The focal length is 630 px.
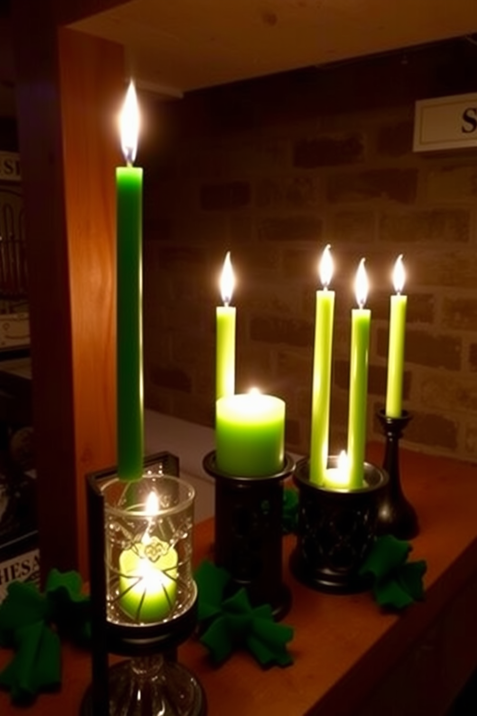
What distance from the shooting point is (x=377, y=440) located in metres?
1.41

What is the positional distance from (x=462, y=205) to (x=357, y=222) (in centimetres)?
24

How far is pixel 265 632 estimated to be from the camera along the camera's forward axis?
0.59 metres

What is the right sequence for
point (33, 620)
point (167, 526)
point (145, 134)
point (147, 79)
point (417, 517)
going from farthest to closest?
1. point (145, 134)
2. point (147, 79)
3. point (417, 517)
4. point (33, 620)
5. point (167, 526)

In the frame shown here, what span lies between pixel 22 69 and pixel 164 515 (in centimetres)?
70

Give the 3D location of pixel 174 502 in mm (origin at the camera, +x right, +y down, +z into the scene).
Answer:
(-55, 124, 541)

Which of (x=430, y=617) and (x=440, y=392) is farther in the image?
(x=440, y=392)

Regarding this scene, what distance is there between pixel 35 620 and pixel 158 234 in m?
1.37

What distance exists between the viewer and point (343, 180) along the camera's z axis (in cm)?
142

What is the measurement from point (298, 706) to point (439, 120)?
1063 millimetres

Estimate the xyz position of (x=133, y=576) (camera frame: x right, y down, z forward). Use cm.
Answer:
(-8, 17, 49)

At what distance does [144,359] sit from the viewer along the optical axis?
1905mm

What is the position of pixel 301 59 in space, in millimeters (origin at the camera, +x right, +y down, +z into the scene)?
(96, -459, 970)

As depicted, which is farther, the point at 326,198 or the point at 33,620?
the point at 326,198

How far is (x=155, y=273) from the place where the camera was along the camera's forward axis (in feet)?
6.07

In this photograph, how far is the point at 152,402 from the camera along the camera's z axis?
192cm

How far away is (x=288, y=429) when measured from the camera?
1.60 m

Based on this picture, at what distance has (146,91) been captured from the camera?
1.25m

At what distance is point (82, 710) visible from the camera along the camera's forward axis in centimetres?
51

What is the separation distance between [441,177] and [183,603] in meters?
1.05

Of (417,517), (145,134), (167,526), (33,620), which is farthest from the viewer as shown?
(145,134)

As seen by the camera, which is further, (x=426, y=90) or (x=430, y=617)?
(x=426, y=90)

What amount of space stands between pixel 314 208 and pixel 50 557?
0.95 m
